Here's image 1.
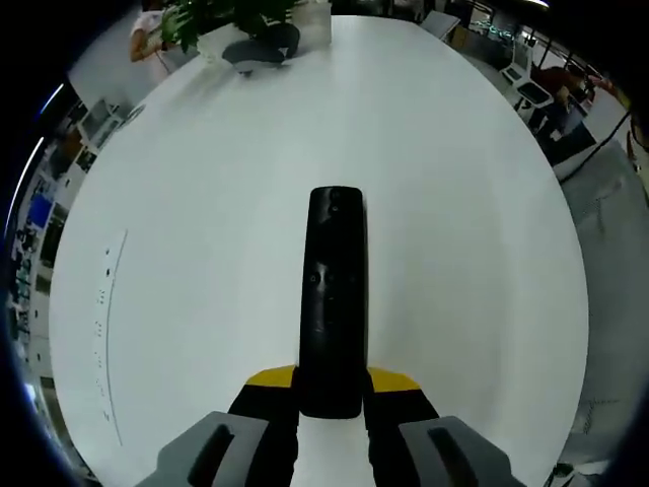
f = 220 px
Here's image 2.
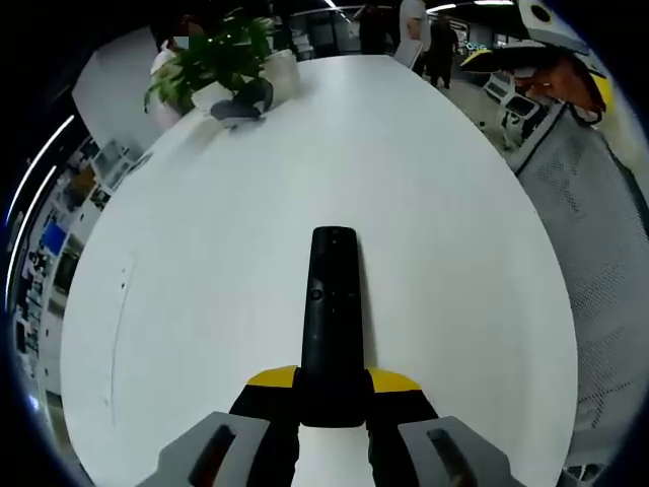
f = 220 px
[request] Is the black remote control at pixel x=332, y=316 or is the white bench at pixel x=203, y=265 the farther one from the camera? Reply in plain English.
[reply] The white bench is further away.
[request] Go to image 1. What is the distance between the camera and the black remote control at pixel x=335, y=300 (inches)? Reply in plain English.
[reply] It's roughly 4.7 inches from the lens.
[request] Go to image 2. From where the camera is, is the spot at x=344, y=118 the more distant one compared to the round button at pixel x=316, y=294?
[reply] yes
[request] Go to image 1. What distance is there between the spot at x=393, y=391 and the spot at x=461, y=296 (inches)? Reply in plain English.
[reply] roughly 3.6 inches
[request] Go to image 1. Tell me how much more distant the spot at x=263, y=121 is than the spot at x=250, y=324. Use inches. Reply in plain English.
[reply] I'd say 2.5 inches.
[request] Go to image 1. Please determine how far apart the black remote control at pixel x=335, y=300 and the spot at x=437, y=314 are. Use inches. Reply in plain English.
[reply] approx 2.9 inches
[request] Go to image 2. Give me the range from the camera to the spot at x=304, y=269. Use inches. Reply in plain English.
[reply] I'd estimate 7.3 inches.
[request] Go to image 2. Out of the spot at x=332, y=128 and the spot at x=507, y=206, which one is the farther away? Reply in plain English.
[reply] The spot at x=332, y=128 is more distant.
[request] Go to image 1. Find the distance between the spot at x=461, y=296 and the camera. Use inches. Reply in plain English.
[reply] The depth is 5.3 inches.
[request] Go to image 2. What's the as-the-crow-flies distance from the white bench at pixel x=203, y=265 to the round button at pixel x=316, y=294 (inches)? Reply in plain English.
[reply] Best guess: 6.0 inches.
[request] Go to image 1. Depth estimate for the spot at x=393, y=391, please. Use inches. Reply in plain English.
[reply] Around 3.1 inches.
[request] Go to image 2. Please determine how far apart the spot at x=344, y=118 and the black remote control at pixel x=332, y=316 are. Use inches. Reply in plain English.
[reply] Straight line: 13.4 inches.
